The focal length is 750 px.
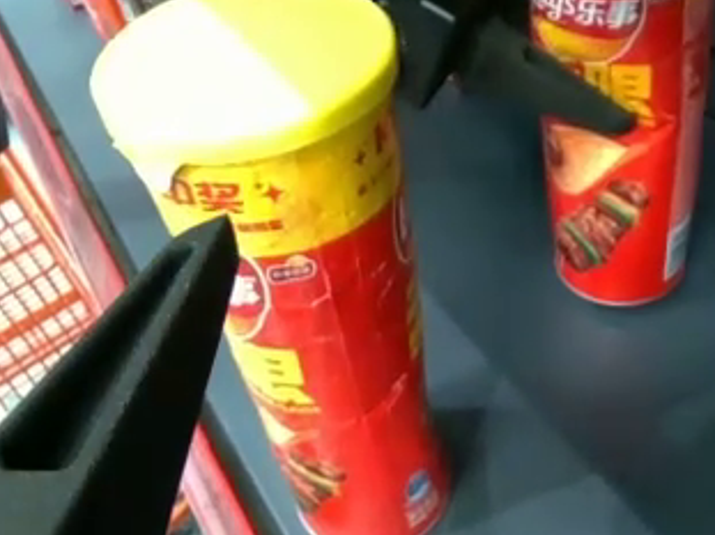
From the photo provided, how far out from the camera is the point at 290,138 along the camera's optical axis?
0.542 ft

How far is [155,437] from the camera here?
0.096m

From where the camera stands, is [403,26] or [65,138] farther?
[65,138]

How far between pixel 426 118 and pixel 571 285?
0.208m

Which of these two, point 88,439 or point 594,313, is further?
point 594,313

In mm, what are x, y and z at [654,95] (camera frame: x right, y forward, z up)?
(115, 277, 67)

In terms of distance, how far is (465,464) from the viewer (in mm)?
337

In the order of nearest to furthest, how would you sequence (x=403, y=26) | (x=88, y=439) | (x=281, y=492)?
(x=88, y=439) < (x=403, y=26) < (x=281, y=492)

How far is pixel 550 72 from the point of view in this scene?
0.279 meters

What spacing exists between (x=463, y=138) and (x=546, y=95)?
0.236 m

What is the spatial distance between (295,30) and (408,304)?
85mm

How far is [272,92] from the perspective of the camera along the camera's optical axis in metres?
0.171

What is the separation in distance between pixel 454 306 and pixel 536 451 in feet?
0.327

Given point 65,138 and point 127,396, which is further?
point 65,138

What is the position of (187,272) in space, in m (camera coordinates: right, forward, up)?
(-0.023, 0.110, -0.001)

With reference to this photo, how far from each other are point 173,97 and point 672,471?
0.263 m

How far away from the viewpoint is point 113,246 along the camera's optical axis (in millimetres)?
482

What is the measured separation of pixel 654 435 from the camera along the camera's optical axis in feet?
1.085

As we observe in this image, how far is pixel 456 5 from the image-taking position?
0.895 feet

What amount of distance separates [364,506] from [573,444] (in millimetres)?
111

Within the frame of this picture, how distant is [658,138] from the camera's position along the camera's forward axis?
0.965 ft

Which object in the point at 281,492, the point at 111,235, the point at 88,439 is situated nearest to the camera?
the point at 88,439

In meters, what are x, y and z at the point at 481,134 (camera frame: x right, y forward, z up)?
(0.088, 0.521, 0.094)
